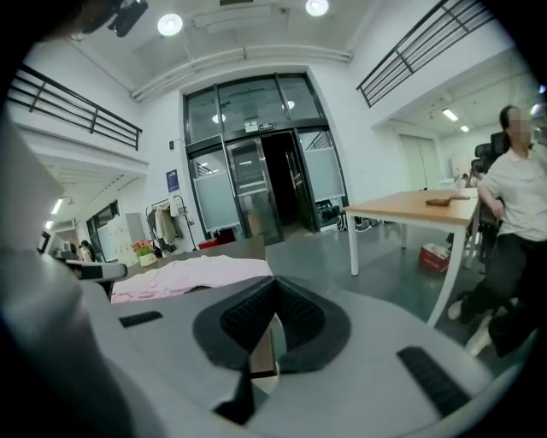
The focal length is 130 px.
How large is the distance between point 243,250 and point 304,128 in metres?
3.163

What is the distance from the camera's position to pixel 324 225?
2994mm

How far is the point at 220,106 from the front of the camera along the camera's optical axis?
8.521 feet

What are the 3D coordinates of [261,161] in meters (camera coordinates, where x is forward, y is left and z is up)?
(2.712, 0.311, 1.164)

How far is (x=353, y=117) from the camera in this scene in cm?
246.9

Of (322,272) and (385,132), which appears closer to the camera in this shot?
(322,272)

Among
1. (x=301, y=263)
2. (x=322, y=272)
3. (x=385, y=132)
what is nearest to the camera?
(x=322, y=272)

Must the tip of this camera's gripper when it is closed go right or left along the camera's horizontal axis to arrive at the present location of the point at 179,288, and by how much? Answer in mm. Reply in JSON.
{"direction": "left", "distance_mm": 299}

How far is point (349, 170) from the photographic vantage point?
259.5 centimetres

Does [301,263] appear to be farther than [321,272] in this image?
Yes

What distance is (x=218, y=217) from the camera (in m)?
2.820

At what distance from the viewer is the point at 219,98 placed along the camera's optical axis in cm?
256.0

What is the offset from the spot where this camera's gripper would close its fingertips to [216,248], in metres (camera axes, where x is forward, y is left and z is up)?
(0.698, 0.385, -0.176)

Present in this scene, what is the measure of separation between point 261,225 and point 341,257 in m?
1.762

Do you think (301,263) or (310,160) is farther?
(310,160)

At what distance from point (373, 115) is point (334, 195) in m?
2.396

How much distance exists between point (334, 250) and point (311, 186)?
151.4 cm

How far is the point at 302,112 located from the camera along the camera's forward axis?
2.776 m

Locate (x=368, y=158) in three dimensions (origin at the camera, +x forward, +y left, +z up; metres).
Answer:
(2.594, -2.270, 1.348)

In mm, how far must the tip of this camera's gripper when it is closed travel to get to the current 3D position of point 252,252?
507

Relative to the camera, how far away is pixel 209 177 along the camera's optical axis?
271.6 cm

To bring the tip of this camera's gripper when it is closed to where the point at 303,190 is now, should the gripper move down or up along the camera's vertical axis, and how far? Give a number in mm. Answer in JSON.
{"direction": "up", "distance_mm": 601}

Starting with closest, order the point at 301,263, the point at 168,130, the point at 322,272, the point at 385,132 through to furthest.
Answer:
the point at 322,272, the point at 301,263, the point at 168,130, the point at 385,132

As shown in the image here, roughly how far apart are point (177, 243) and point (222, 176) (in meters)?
1.813

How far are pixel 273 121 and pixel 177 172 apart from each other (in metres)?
2.494

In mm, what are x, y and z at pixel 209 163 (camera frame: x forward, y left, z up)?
(2700, 1517, 1168)

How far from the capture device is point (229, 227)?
9.388ft
